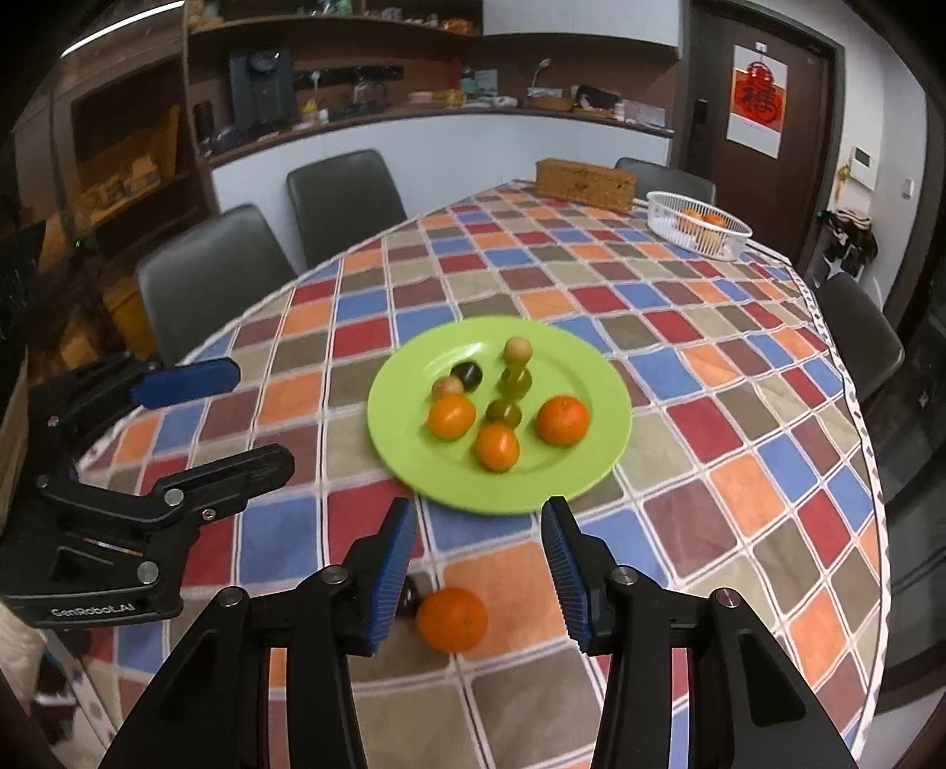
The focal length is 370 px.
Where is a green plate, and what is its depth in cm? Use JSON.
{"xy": [444, 471], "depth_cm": 25.6}
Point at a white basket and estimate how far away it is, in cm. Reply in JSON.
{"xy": [684, 230], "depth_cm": 62.2}
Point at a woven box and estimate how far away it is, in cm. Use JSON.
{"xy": [566, 180], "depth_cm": 76.4}
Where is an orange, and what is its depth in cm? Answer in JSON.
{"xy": [451, 620], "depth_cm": 16.8}
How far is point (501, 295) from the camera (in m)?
0.450
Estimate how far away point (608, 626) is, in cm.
6.7
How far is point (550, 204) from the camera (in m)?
0.778
